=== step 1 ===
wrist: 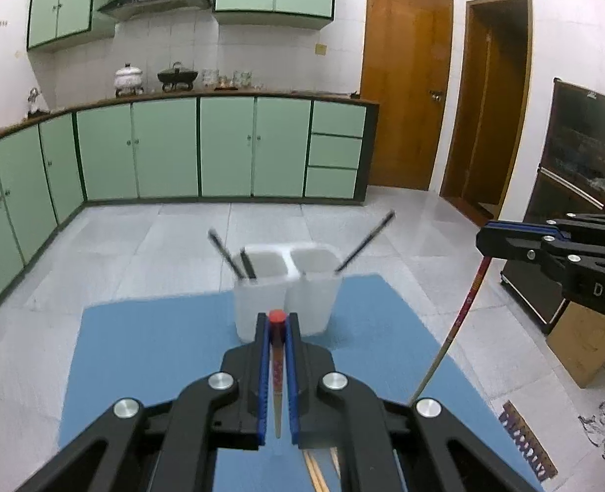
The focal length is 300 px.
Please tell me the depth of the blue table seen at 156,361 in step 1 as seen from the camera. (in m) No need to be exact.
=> 0.4
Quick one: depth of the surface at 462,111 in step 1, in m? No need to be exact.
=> 2.4
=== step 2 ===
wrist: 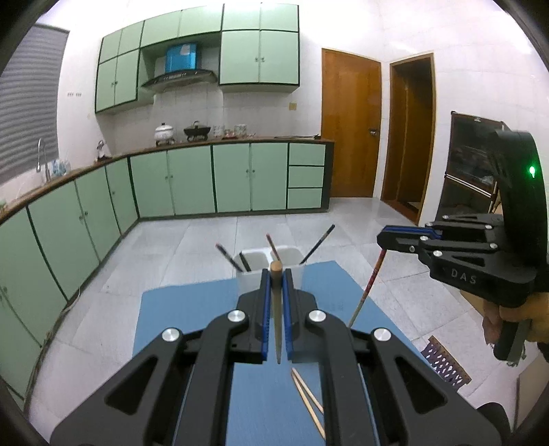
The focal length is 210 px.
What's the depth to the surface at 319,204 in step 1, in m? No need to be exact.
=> 2.2
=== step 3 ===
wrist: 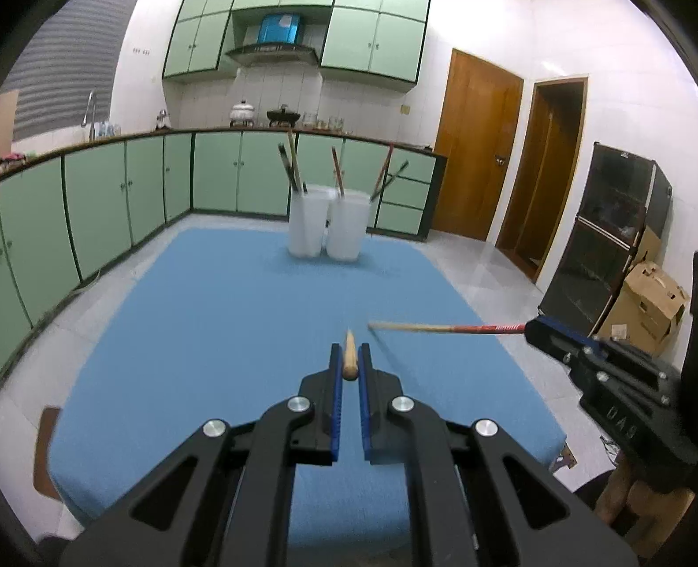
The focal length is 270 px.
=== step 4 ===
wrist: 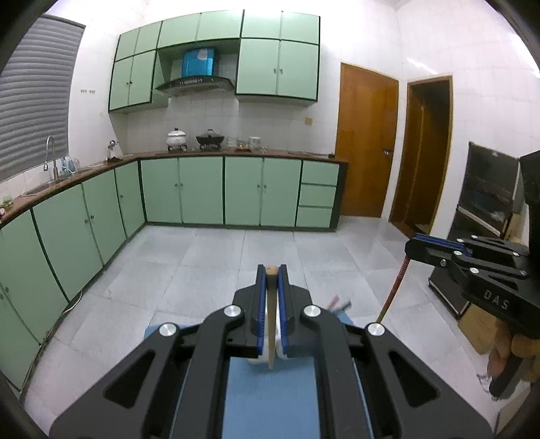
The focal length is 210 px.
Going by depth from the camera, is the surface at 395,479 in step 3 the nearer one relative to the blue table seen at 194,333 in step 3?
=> Yes.
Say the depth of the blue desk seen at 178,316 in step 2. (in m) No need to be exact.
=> 0.4
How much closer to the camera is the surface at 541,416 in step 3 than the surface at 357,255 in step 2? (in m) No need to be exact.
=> 1.3
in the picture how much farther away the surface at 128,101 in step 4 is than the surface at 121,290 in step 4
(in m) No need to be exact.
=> 0.4
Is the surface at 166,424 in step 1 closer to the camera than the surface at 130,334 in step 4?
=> Yes.
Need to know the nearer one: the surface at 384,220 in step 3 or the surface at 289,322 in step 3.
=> surface at 289,322 in step 3
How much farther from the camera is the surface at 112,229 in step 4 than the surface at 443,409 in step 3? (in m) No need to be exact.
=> 1.2
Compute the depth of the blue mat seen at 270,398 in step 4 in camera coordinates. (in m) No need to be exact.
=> 0.3
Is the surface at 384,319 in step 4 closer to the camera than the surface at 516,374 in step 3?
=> No.
